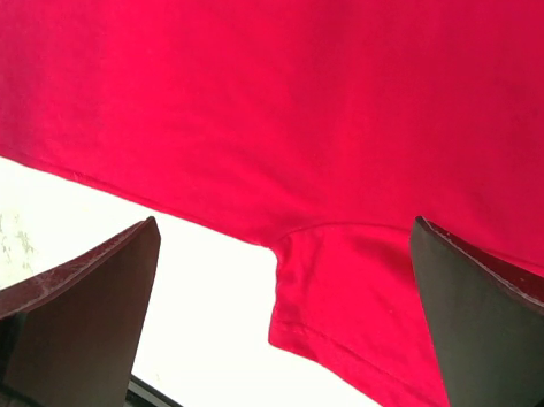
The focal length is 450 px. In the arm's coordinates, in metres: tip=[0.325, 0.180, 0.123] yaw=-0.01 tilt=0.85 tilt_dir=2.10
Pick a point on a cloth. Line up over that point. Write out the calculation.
Cloth: at (299, 73)
Spot straight below the gripper: (385, 179)
Error right in the picture ≈ -0.052 m
Error up in the picture ≈ 0.056 m
Picture right, in the arm's axes = (cos(yaw), sin(yaw)) = (cos(-0.01), sin(-0.01)) = (1.000, -0.010)
Picture up, in the arm's axes = (-sin(yaw), cos(yaw)) = (0.010, 1.000)
Move = error right × picture right + error up × picture up = -0.052 × (1.000, -0.010) + 0.056 × (0.010, 1.000) = (-0.051, 0.057) m
Goal = tip + move = (0.325, 0.180) + (-0.051, 0.057) = (0.274, 0.237) m
Length of the move = √((-0.051)² + 0.057²) = 0.076 m
Lined up before the move (within 0.02 m)? 0.076 ≥ 0.02, so no
